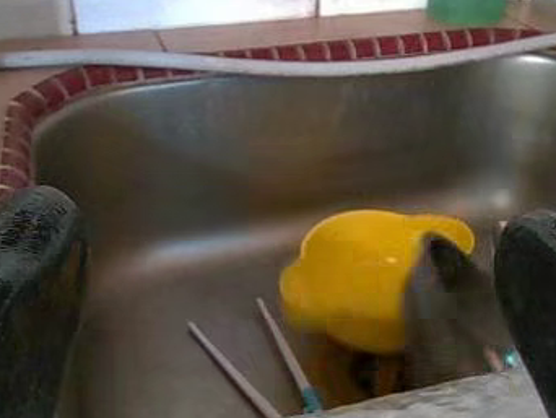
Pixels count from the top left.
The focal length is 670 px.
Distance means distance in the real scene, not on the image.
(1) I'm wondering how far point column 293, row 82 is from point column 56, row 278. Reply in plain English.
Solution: The 3D distance between point column 56, row 278 and point column 293, row 82 comes to 39.2 cm.
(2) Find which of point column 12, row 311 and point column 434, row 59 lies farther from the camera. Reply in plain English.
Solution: Checking point column 12, row 311 against point column 434, row 59, the farther from the camera turns out to be point column 434, row 59.
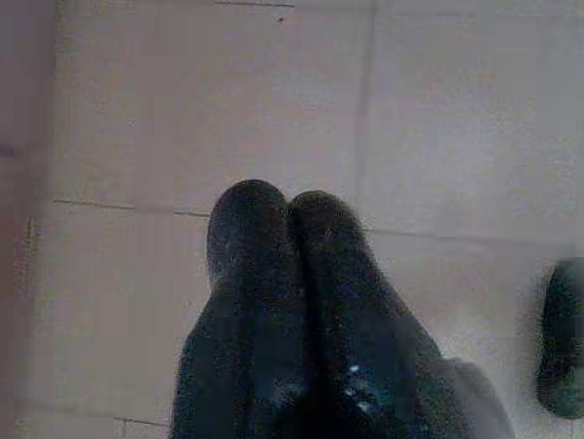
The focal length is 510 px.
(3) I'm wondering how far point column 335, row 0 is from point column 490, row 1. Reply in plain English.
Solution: The 3D distance between point column 490, row 1 and point column 335, row 0 comes to 19.5 cm.
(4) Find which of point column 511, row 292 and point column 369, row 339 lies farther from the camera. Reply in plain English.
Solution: Checking point column 511, row 292 against point column 369, row 339, the farther from the camera turns out to be point column 511, row 292.
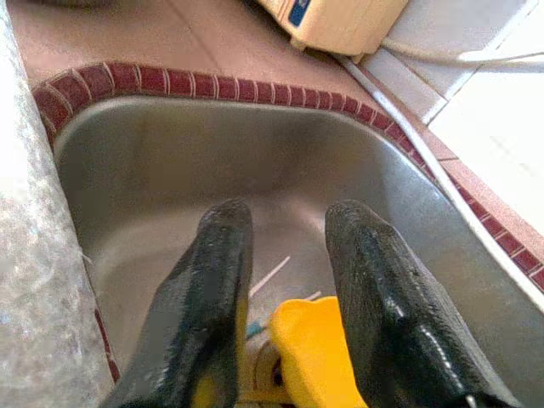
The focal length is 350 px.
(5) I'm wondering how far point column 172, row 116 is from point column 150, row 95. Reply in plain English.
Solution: The 3D distance between point column 150, row 95 and point column 172, row 116 comes to 2.3 cm.
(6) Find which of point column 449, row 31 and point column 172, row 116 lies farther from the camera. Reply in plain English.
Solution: Checking point column 449, row 31 against point column 172, row 116, the farther from the camera turns out to be point column 449, row 31.
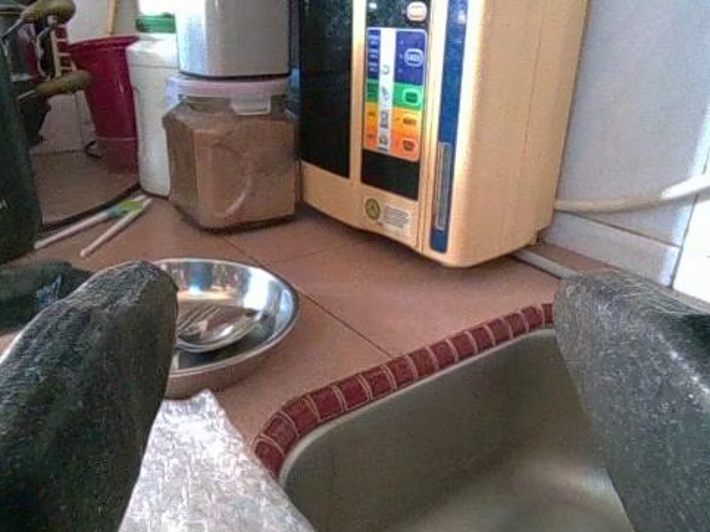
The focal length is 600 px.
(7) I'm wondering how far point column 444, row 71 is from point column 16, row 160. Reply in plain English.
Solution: The 3D distance between point column 16, row 160 and point column 444, row 71 comes to 37.9 cm.
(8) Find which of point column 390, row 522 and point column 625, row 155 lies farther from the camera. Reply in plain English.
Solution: Checking point column 390, row 522 against point column 625, row 155, the farther from the camera turns out to be point column 625, row 155.
